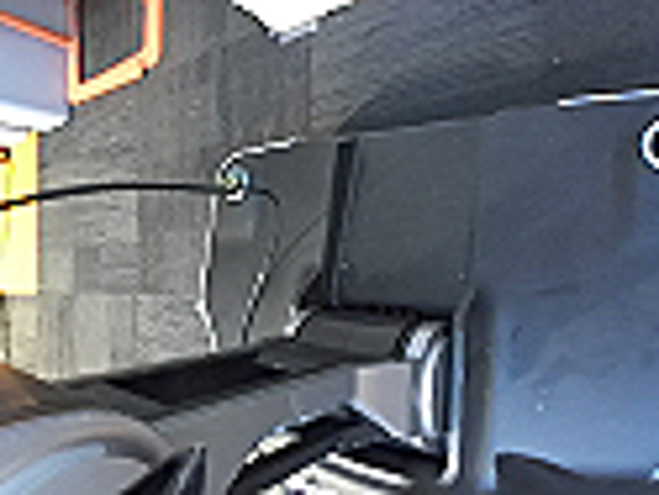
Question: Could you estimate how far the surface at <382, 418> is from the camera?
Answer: It's about 16.9 in away.

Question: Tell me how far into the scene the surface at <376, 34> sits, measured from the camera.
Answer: The surface at <376, 34> sits about 37.8 in away.

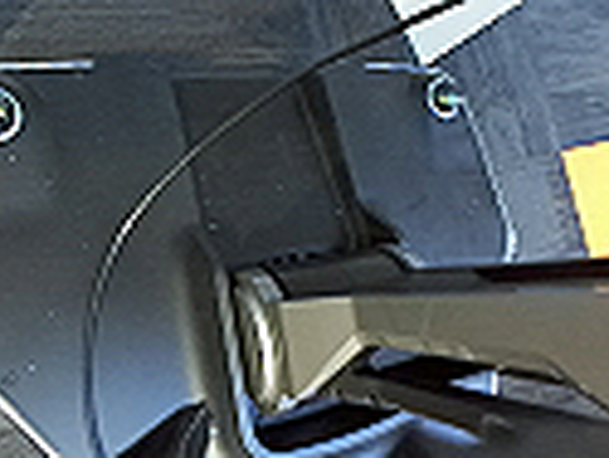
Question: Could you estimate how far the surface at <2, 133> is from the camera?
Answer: It's about 14.7 in away.

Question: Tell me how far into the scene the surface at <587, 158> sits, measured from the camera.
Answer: The surface at <587, 158> sits about 46.2 in away.

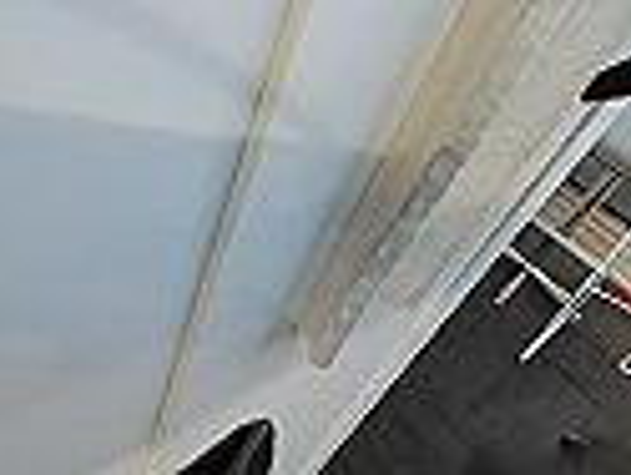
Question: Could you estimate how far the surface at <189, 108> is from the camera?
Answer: It's about 4.4 in away.

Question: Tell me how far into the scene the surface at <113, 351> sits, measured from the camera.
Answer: The surface at <113, 351> sits about 6.4 in away.

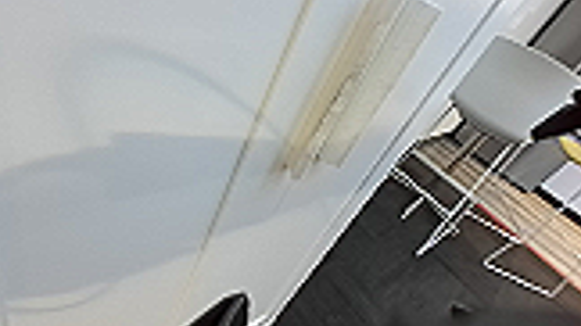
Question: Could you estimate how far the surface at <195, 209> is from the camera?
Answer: It's about 13.3 in away.

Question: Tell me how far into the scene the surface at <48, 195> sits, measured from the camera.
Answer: The surface at <48, 195> sits about 8.3 in away.

